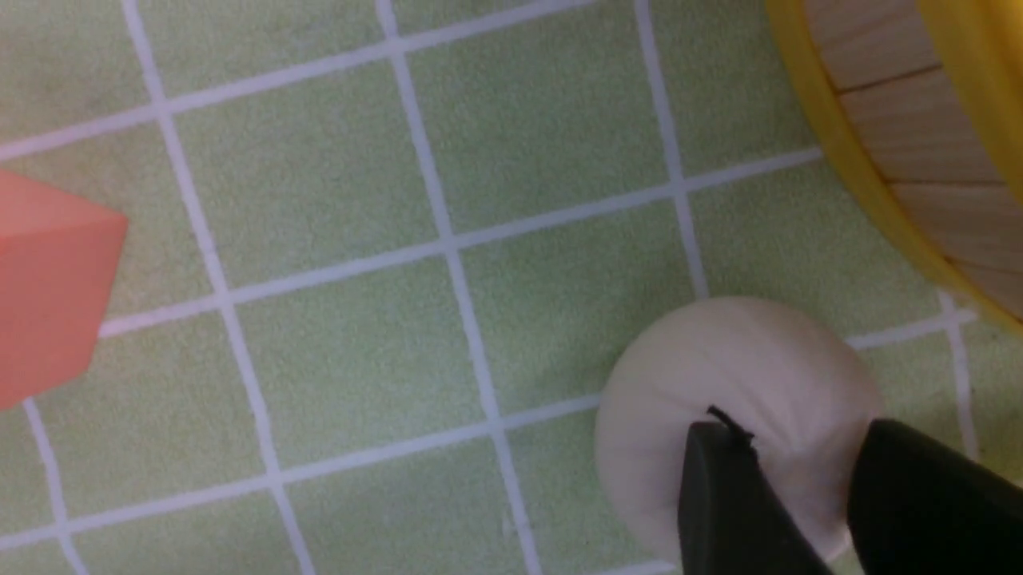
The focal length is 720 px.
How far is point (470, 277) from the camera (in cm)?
15.1
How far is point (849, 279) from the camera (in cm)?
14.9
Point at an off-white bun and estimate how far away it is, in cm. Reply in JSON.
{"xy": [719, 375], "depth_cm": 12.1}
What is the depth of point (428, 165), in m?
0.15
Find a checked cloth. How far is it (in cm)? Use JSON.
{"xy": [320, 335], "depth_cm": 15.4}
